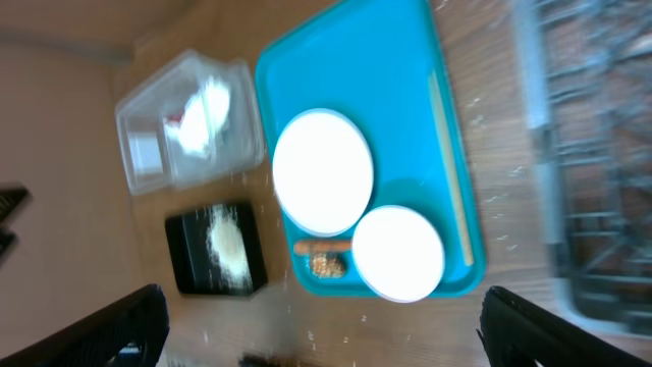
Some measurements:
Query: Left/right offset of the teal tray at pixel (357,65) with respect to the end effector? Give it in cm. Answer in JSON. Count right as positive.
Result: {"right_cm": 4.5}
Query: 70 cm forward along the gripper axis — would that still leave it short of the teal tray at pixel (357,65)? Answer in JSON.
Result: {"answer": false}
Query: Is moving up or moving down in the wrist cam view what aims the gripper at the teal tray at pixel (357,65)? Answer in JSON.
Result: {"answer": "up"}
